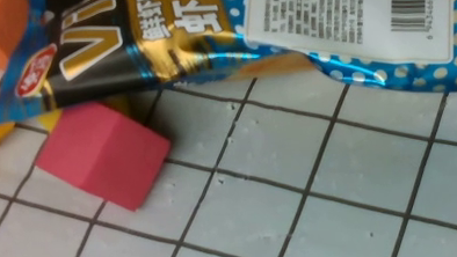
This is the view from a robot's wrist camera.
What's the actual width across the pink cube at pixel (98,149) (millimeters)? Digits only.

46

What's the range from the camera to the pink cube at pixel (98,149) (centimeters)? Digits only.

29.4

